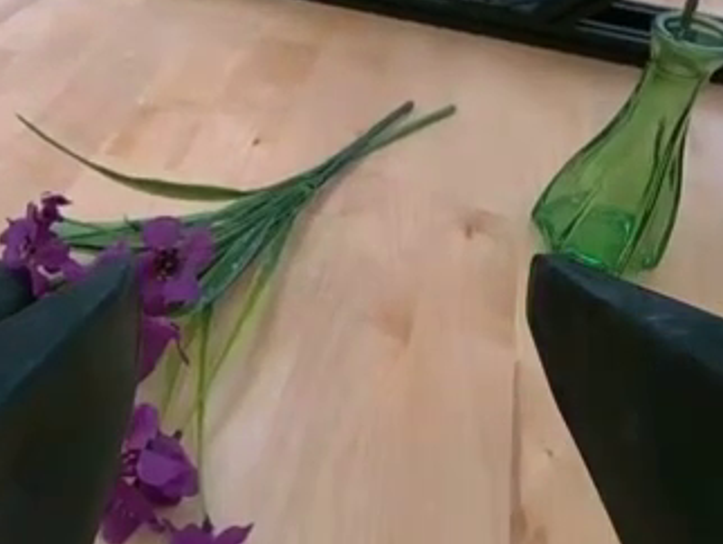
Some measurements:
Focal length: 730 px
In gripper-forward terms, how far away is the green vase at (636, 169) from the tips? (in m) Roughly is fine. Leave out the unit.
0.21
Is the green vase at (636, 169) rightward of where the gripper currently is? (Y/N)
Y
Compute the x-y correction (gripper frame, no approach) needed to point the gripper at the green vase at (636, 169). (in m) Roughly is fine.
0.16 right and 0.06 down
